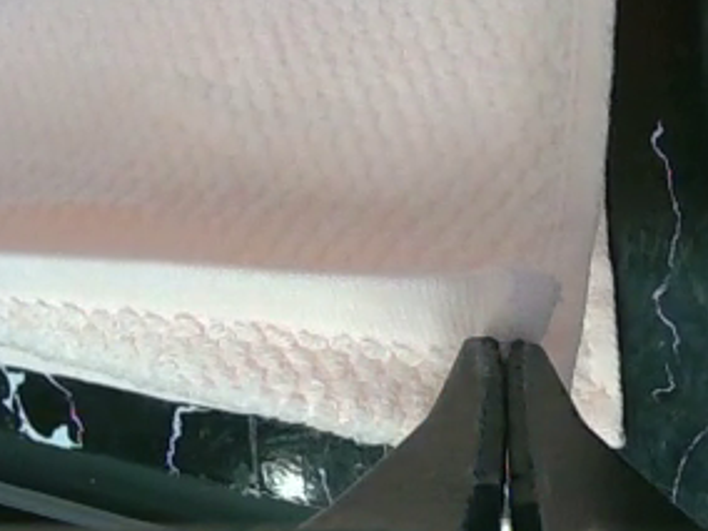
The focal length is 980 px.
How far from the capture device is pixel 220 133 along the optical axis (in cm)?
21.4

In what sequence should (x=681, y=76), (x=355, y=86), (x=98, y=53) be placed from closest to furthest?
1. (x=681, y=76)
2. (x=355, y=86)
3. (x=98, y=53)

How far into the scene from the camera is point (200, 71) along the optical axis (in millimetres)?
211

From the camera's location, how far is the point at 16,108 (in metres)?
0.23

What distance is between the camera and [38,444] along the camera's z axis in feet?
1.01

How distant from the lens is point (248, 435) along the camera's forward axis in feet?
0.87

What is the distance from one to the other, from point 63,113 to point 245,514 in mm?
118

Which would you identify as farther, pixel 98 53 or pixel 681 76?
pixel 98 53

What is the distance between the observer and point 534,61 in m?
0.18

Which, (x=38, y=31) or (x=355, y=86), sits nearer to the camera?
(x=355, y=86)

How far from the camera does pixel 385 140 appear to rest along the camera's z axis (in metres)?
0.20

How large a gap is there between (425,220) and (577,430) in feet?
0.31

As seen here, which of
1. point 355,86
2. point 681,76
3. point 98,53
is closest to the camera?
point 681,76

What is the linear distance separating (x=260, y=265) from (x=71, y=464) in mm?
127

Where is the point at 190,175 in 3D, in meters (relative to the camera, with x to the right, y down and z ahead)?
(-0.034, -0.020, 0.219)

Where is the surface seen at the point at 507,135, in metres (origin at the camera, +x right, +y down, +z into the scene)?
(0.030, -0.025, 0.187)

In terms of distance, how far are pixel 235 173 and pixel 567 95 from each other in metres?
0.07

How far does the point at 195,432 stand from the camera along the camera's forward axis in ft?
0.90

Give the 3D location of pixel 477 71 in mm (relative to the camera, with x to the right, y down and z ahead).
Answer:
(24, -37, 186)

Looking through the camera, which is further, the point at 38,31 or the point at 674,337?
the point at 38,31

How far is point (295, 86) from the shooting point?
0.20 m

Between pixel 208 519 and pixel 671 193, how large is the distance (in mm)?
167
